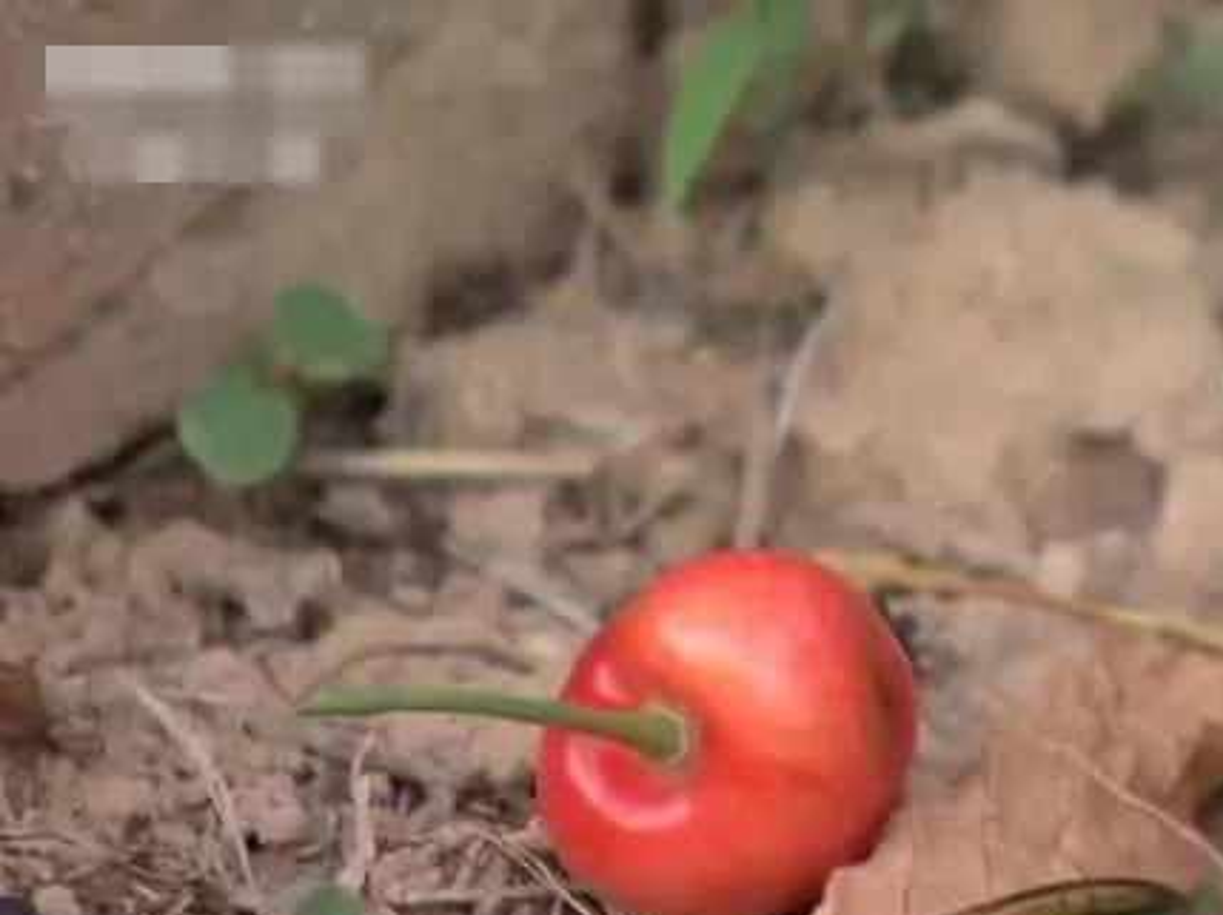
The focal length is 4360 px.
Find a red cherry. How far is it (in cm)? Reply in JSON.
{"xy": [751, 745], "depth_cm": 27.4}
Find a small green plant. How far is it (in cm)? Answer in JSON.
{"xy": [277, 386], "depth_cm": 31.3}
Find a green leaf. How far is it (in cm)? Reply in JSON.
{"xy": [708, 104], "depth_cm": 31.7}
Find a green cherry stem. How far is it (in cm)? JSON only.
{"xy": [537, 711], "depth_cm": 26.4}
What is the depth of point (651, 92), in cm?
33.4
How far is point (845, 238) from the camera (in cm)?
33.7
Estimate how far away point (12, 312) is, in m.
0.30
